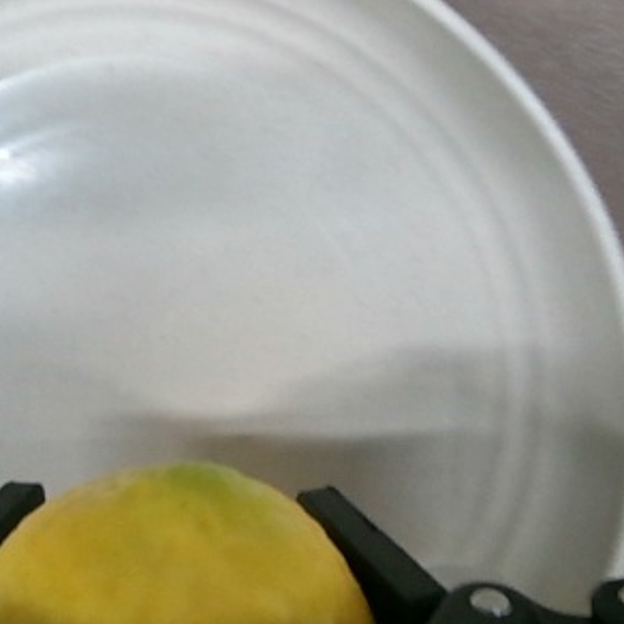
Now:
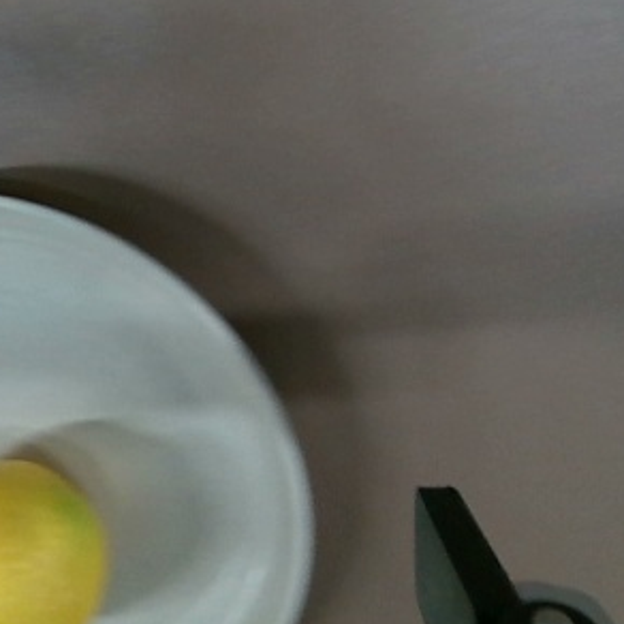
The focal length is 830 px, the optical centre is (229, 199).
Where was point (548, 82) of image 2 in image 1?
out of view
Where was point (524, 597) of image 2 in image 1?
on the gripper
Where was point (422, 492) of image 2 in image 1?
on the gripper
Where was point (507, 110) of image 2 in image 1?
out of view
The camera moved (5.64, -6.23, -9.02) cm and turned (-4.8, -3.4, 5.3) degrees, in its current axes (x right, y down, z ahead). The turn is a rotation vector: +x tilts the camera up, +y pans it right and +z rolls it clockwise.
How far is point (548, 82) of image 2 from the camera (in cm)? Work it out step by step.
Match in image 1: out of view, so can't triangulate
Depth ≈ 22.0 cm
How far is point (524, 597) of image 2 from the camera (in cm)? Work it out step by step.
Match in image 1: it moves with the camera, so can't triangulate
Depth ≈ 11.3 cm
